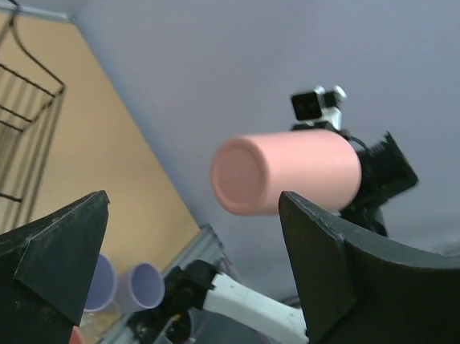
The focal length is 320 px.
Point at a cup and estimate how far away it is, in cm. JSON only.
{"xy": [283, 171], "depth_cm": 25.2}
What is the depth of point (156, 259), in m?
0.740
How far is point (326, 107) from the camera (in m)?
0.428
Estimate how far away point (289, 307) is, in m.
0.583
